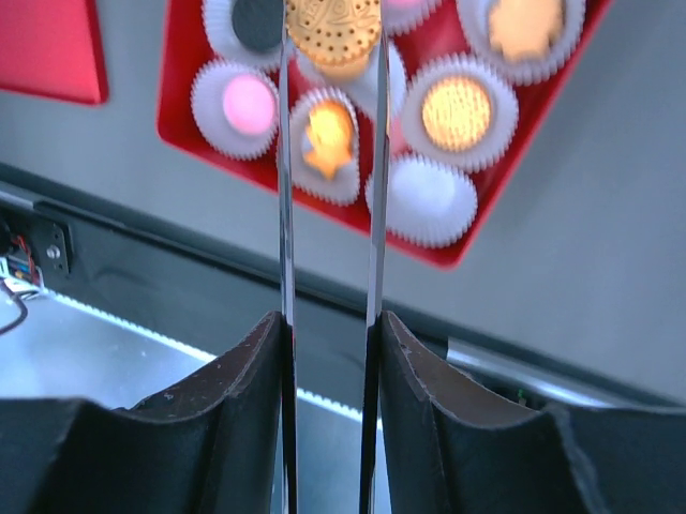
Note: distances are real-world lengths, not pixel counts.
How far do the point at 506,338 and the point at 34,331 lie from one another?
1.996ft

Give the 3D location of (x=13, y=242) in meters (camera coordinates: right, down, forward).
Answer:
(-0.392, -0.021, 0.494)

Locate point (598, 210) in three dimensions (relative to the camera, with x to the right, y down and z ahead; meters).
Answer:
(0.189, -0.037, 0.308)

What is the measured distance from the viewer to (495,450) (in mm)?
46

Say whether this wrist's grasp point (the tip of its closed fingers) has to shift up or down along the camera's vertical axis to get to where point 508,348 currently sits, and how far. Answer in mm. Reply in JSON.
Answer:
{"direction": "down", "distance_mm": 61}

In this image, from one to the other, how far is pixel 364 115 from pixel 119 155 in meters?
0.26

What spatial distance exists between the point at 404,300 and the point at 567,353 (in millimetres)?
150

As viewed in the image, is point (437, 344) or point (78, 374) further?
point (78, 374)

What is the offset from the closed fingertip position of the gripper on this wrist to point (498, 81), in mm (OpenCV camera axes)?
(104, -135, 120)

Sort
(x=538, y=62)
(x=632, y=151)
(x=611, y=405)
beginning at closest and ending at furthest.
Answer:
(x=538, y=62) < (x=632, y=151) < (x=611, y=405)

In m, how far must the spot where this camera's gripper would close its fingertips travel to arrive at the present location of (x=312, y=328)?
0.29

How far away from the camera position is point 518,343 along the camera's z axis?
37.8cm

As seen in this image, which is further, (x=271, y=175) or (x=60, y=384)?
(x=60, y=384)

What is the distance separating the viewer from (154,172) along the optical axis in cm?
40.8

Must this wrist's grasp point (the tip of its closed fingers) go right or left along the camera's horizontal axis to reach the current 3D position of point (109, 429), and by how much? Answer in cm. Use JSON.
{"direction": "left", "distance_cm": 1.8}

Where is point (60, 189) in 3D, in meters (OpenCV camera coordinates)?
(-0.310, -0.079, 0.457)

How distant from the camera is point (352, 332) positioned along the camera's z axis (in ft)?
1.38

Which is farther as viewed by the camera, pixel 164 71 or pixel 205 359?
pixel 205 359

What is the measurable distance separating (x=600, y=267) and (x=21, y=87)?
0.55 m

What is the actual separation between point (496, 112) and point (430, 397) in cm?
26.0

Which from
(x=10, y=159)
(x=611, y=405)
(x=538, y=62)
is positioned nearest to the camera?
(x=538, y=62)

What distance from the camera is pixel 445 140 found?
0.999ft

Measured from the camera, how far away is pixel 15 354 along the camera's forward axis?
24.27 inches

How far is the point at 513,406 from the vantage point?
0.07m

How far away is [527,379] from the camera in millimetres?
385

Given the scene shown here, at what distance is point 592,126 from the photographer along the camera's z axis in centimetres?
28.5

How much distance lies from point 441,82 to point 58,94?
0.36 m
